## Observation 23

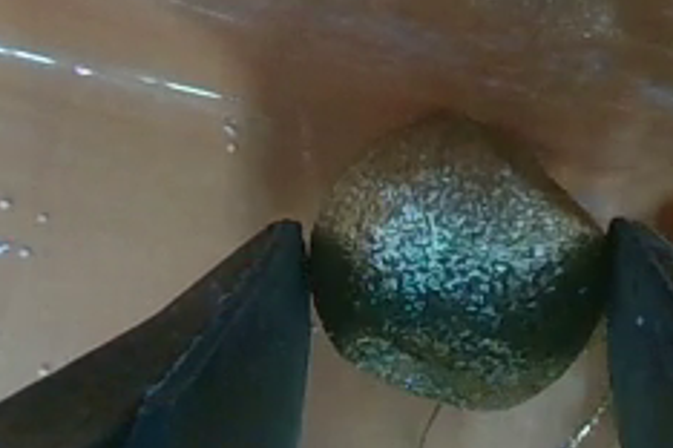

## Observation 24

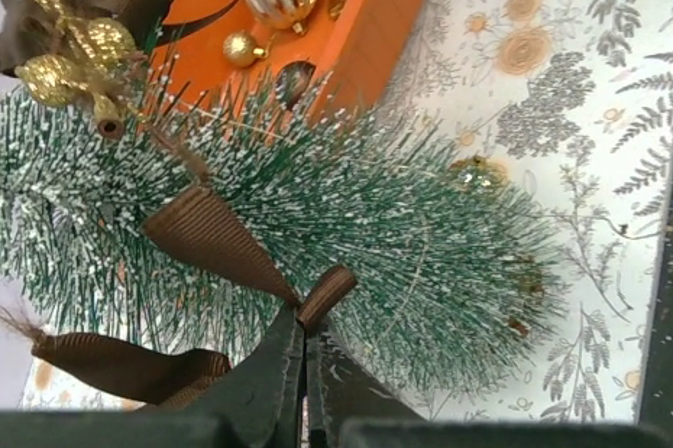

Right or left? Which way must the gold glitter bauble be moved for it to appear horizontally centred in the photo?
right

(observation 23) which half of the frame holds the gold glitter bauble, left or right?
right

